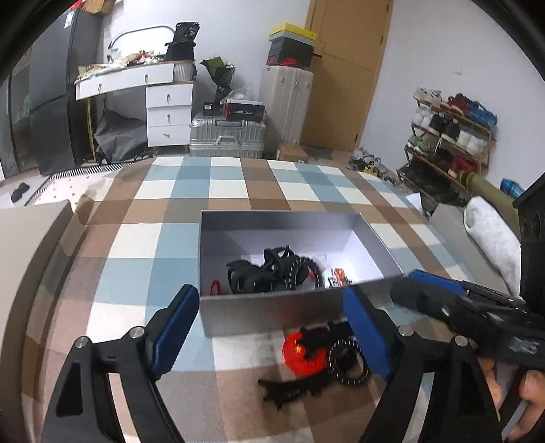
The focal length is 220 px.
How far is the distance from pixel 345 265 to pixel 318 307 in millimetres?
105

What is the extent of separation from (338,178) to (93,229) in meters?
0.495

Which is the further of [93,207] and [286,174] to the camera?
[286,174]

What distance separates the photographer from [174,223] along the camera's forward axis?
0.878ft

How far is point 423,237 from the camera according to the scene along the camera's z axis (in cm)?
35.9

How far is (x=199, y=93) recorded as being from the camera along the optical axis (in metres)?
1.537

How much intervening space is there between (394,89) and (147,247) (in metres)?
2.340

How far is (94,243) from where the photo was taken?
0.208 meters

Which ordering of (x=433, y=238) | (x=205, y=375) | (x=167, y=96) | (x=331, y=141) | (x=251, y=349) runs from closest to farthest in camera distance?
(x=205, y=375) → (x=251, y=349) → (x=433, y=238) → (x=167, y=96) → (x=331, y=141)

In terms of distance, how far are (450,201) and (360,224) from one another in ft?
4.680

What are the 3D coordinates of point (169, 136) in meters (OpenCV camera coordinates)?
(-0.743, -0.625, 1.361)

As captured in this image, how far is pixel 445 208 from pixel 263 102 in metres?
1.500

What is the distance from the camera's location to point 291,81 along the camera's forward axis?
1.261 metres

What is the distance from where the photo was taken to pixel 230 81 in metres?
1.436

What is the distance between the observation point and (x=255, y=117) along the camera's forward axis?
1216 millimetres

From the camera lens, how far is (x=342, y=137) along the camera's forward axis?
2.154m

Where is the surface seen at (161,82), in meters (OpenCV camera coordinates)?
(-0.728, -0.929, 1.067)

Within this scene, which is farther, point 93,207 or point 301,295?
point 93,207

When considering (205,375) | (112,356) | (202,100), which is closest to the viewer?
(112,356)

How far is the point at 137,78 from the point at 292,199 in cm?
144.5

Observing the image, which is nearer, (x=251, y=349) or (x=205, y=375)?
(x=205, y=375)

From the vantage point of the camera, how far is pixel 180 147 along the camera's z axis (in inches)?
58.64

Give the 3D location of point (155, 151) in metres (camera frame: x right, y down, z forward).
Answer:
(-0.893, -0.547, 1.414)
